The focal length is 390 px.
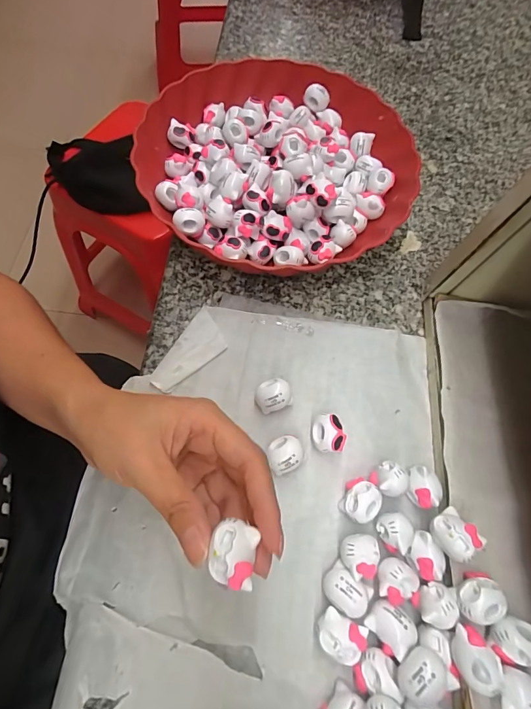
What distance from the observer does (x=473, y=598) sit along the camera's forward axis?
23.6 centimetres

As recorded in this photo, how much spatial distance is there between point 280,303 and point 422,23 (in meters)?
0.483

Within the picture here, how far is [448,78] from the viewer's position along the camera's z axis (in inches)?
18.05

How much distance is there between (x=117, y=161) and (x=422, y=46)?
1.543ft

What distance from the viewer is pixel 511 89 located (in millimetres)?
459

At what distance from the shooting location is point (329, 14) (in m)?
0.487

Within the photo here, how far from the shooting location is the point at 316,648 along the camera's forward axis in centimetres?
24.7

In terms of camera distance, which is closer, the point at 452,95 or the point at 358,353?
the point at 358,353

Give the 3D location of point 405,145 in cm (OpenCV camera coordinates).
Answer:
(12.6, -19.2, 34.6)

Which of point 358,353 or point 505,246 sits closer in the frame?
point 505,246

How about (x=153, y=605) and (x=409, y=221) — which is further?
(x=409, y=221)

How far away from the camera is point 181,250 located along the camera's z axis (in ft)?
1.090

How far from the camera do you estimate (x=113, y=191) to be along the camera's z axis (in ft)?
2.034

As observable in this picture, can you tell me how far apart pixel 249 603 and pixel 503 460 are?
19.1 centimetres

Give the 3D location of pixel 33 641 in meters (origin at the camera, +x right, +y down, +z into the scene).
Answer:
(-0.177, 0.214, 0.306)

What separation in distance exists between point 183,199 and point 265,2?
40.5 cm

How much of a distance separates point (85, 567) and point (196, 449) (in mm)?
116

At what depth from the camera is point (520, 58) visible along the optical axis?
48.8cm

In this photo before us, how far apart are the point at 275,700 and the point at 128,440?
0.543ft

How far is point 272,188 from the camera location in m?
0.304

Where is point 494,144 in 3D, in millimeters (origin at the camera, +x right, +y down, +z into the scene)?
(247, -231, 422)

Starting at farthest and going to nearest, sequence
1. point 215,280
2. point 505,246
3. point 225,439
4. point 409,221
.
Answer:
1. point 409,221
2. point 215,280
3. point 505,246
4. point 225,439

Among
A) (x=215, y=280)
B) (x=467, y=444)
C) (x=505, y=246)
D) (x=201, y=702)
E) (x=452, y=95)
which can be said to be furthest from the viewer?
(x=452, y=95)
